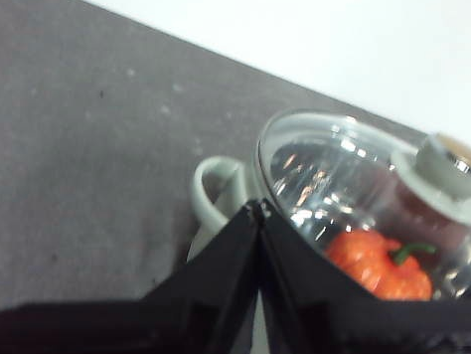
Question: does the gripper need to shift right to line up with the pumpkin seen at (375, 262)
True or false?
Answer: True.

Question: What is the depth gap between the gripper fingertips and the pumpkin seen at (375, 262), along the approach direction only? Measure in inches. Roughly is fine. Tell me briefly.
Answer: Estimated 6 inches.

Question: In the camera's picture, would you move the gripper up or down to point at the pumpkin seen at (375, 262)? Tell me briefly.
Answer: Direction: down.

